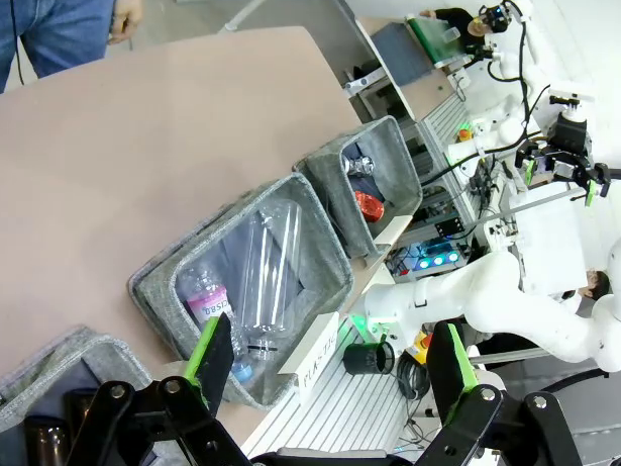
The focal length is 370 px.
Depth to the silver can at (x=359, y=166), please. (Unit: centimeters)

I'd say 83.9 centimeters.

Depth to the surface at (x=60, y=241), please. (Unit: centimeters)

I'd say 37.3 centimeters.

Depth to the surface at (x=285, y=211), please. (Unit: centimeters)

I'd say 59.0 centimeters.

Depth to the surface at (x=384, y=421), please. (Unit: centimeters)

I'd say 89.5 centimeters.

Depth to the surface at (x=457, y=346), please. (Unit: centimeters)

I'd say 11.5 centimeters.

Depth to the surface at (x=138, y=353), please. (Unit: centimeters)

I'd say 41.0 centimeters.

